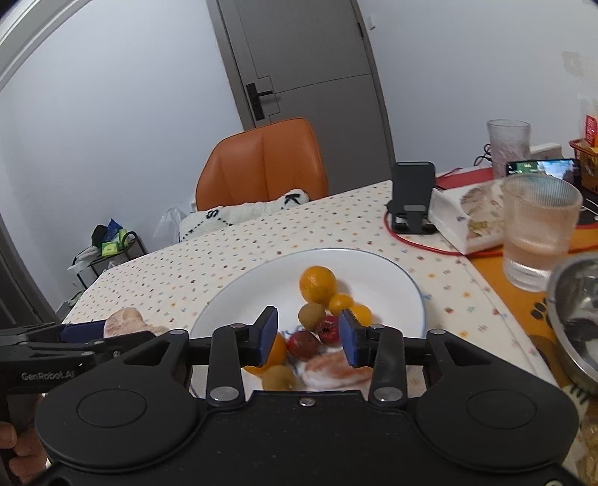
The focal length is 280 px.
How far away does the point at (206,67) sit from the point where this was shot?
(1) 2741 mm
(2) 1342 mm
2

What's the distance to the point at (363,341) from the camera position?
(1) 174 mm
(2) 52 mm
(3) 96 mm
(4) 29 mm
3

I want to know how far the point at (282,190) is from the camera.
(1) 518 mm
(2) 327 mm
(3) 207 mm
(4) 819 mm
4

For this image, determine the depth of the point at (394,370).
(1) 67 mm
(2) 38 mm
1

